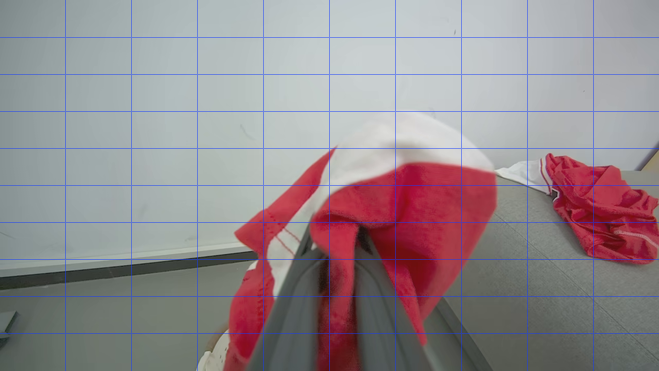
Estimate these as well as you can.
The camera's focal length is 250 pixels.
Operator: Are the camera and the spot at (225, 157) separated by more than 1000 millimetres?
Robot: Nope
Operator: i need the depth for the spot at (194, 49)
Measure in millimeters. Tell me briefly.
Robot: The spot at (194, 49) is at a depth of 390 millimetres.
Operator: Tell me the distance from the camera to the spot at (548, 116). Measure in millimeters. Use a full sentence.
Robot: Along the camera's viewing axis, the spot at (548, 116) is 735 millimetres out.
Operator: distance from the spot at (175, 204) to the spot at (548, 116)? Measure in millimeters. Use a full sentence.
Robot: The Euclidean distance from the spot at (175, 204) to the spot at (548, 116) measures 1039 millimetres.
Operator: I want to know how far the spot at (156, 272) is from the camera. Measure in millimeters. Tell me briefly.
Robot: The depth at the spot at (156, 272) is 613 millimetres.
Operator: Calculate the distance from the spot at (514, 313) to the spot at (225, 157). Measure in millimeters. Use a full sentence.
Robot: The Euclidean distance from the spot at (514, 313) to the spot at (225, 157) measures 602 millimetres.
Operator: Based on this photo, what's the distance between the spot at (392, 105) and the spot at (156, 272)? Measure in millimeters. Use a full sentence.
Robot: The straight-line distance between the spot at (392, 105) and the spot at (156, 272) is 690 millimetres.
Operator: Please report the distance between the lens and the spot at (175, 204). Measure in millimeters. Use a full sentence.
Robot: Along the camera's viewing axis, the spot at (175, 204) is 534 millimetres out.
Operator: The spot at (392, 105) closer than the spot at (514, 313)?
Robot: Nope
